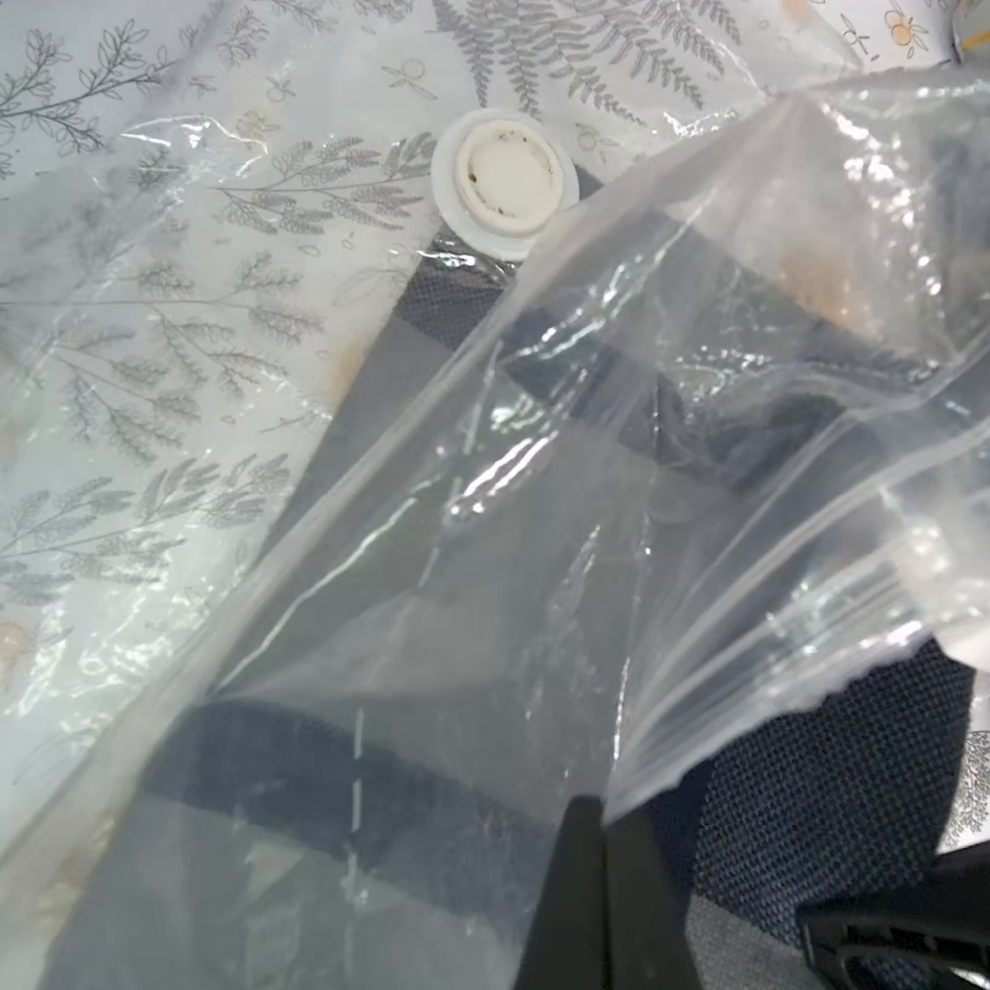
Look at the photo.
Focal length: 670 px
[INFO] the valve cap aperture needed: 5 cm
